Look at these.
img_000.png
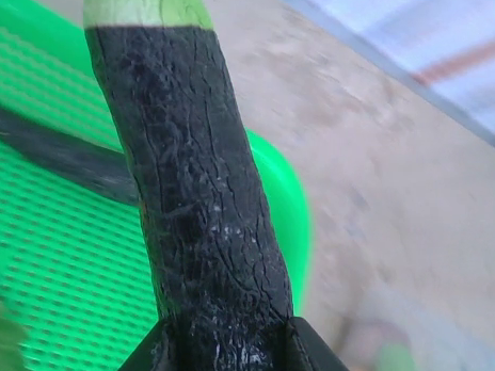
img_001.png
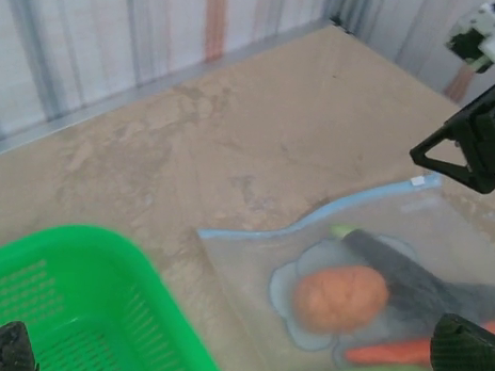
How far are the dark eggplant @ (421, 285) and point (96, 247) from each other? 32.7 cm
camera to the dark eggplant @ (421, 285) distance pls 43.9 cm
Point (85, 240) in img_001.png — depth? 31.5 cm
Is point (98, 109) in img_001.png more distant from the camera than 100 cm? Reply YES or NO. NO
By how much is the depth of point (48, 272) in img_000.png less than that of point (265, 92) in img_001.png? 33.4 cm
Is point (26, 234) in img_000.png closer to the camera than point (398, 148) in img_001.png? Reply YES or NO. YES
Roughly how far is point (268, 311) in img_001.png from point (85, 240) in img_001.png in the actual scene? 18.5 cm
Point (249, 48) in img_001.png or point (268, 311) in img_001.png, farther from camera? point (249, 48) in img_001.png
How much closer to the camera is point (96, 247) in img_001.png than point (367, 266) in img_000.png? 17.4 cm
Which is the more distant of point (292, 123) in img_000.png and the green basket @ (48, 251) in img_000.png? point (292, 123) in img_000.png
